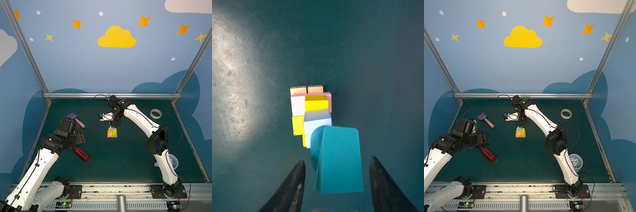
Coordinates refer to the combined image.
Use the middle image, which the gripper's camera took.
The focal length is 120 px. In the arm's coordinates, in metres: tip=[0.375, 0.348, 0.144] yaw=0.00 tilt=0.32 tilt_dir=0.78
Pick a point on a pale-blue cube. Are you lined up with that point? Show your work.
Pale-blue cube: at (317, 119)
Going straight down, the gripper lands at: (333, 165)
Gap right in the image ≈ -0.008 m
Gap up in the image ≈ 0.022 m
Image right, in the arm's axes = (cos(yaw), sin(yaw)) = (cos(0.00), sin(0.00)) = (1.000, 0.000)
Image up, in the arm's axes = (-sin(yaw), cos(yaw)) = (0.000, 1.000)
Move = gap right × image right + gap up × image up = -0.008 × (1.000, 0.000) + 0.022 × (0.000, 1.000) = (-0.008, 0.022) m
Goal = tip + move = (0.375, 0.348) + (-0.008, 0.022) = (0.367, 0.370) m
Distance to move = √((-0.008)² + 0.022²) = 0.023 m
Lined up (within 0.02 m)? 0.023 ≥ 0.02, so no
